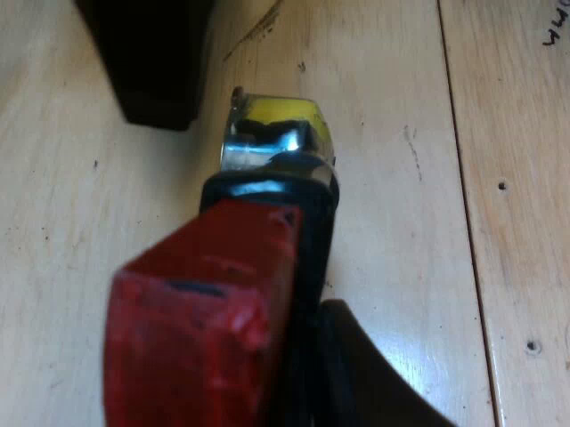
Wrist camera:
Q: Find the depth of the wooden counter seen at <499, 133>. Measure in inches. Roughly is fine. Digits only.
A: 10
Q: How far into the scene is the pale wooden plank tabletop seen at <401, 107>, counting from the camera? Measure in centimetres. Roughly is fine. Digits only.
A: 26
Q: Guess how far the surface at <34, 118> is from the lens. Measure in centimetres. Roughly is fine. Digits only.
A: 29
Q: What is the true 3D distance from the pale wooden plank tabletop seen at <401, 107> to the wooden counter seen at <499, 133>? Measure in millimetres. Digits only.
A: 47
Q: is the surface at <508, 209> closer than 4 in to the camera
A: no
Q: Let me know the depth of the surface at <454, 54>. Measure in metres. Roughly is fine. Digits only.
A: 0.27
